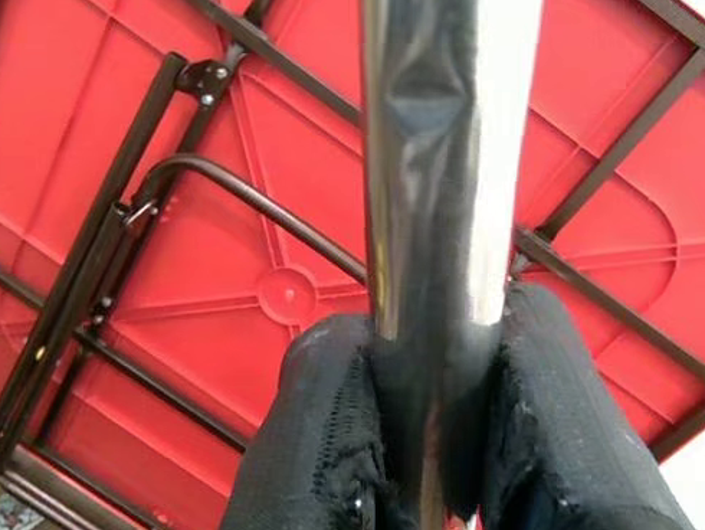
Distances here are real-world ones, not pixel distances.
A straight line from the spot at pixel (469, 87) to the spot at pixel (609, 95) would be 20.8 in long.
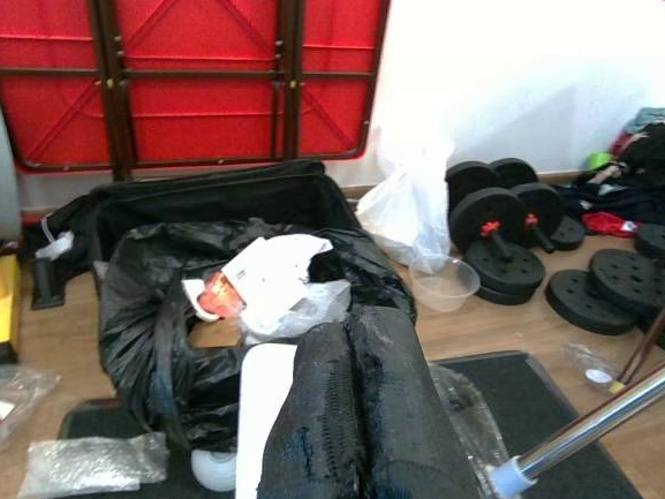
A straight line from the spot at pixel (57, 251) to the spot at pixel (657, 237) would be 66.8 in long.
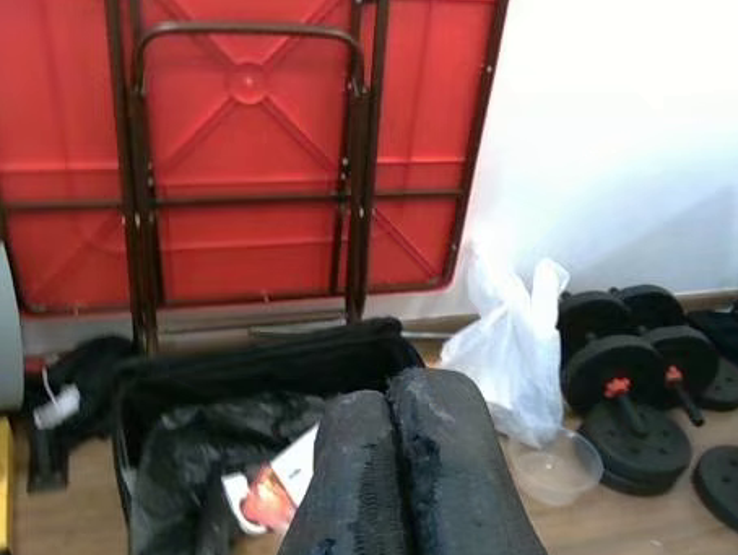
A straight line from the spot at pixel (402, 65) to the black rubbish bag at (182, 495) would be 31.0 in long.
